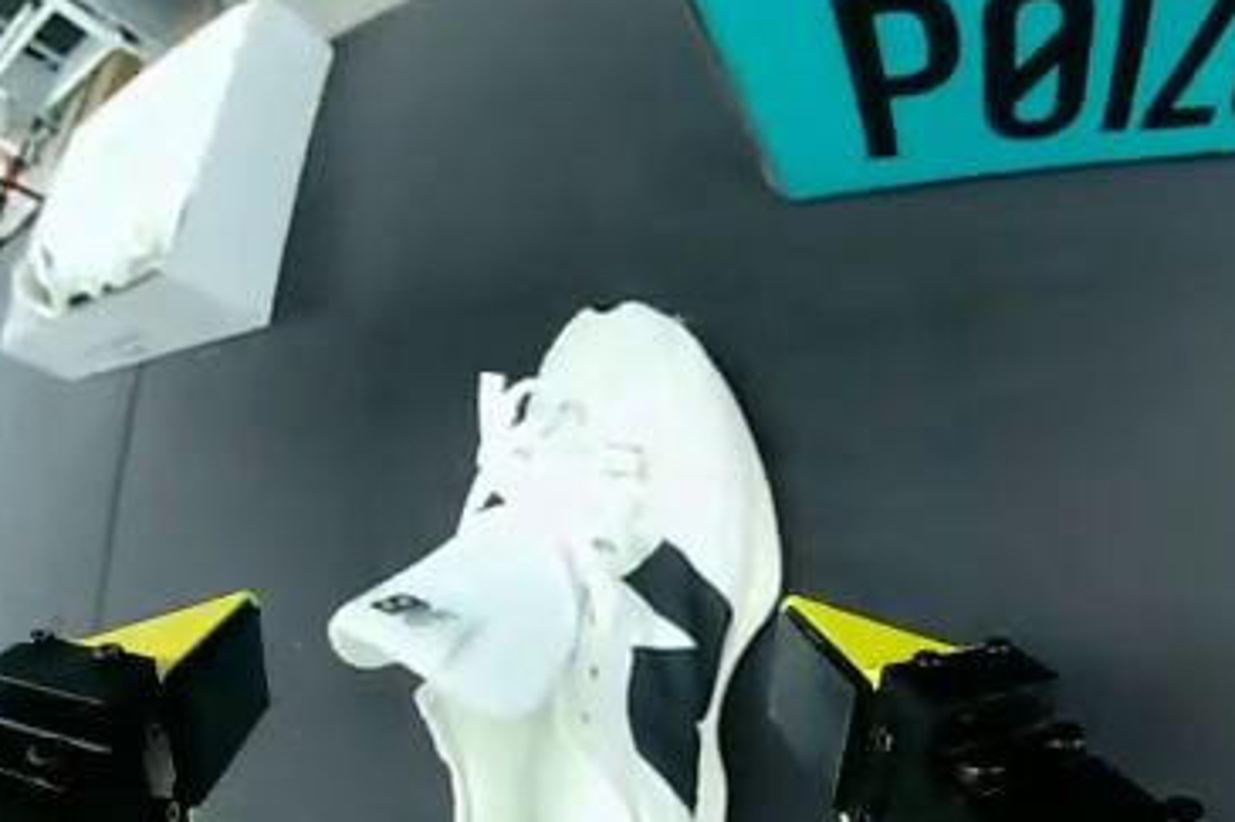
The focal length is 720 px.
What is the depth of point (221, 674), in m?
0.09
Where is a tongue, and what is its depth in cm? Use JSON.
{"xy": [485, 617], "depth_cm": 20.0}
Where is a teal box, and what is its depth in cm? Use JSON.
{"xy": [1003, 35], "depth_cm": 20.6}
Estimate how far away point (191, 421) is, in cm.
54.6
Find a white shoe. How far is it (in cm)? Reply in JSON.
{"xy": [573, 634], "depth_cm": 21.3}
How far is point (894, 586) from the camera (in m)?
0.26
